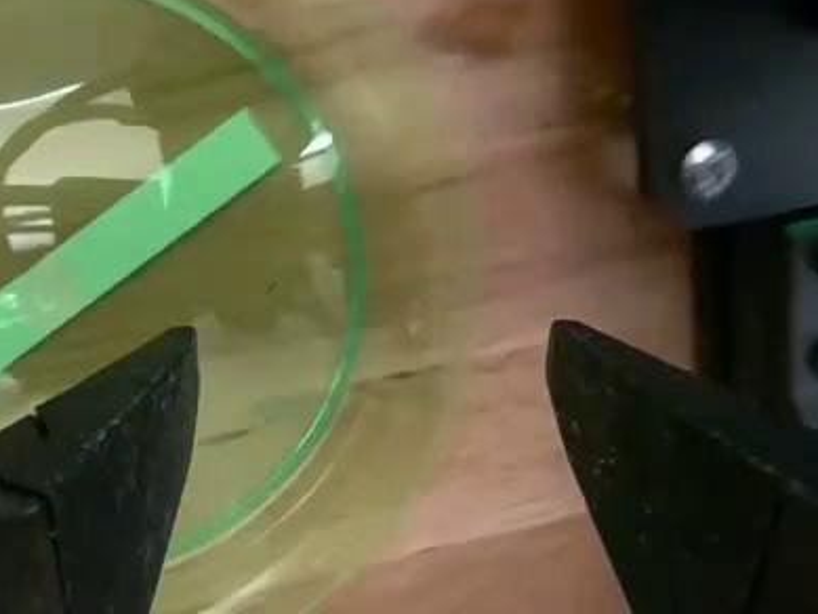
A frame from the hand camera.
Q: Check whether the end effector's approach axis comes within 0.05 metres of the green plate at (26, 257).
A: No
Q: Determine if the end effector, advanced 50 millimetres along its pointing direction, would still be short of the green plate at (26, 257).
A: No
